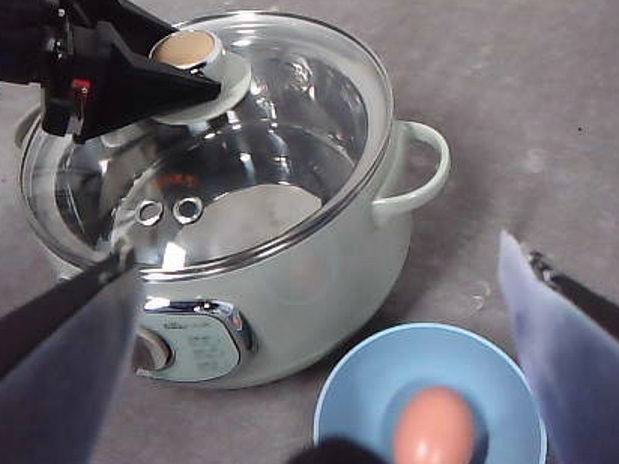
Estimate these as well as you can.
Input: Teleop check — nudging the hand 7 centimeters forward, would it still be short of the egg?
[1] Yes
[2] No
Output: 1
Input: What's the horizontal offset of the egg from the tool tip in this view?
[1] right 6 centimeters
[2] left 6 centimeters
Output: 1
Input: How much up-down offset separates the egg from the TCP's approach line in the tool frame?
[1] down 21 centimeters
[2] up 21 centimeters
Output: 1
